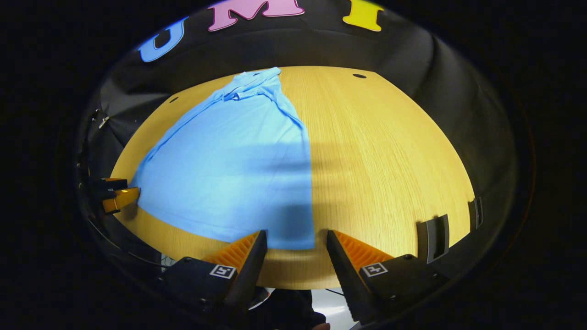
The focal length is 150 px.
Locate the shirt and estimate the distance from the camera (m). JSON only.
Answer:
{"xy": [233, 169], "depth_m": 0.180}

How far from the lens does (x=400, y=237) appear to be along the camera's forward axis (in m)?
0.114

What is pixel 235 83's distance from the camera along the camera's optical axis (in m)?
0.371

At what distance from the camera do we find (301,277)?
104 millimetres

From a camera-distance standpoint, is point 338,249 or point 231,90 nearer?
point 338,249

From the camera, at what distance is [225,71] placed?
474 millimetres

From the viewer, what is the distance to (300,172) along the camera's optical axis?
0.172 metres

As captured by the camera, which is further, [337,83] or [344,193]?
[337,83]

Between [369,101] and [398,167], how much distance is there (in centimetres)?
20.6

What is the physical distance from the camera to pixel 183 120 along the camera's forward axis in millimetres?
268

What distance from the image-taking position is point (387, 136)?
0.665ft

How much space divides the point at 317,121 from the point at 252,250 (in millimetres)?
221

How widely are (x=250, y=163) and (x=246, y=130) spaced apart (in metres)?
0.078

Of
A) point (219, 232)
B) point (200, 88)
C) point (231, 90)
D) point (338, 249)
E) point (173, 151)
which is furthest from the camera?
point (200, 88)

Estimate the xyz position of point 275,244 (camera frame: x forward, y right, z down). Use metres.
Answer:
(0.126, -0.018, 0.084)

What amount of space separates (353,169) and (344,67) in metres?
0.625

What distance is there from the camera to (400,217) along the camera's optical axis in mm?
128

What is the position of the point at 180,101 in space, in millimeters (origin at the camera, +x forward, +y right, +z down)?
(402, -465, -311)
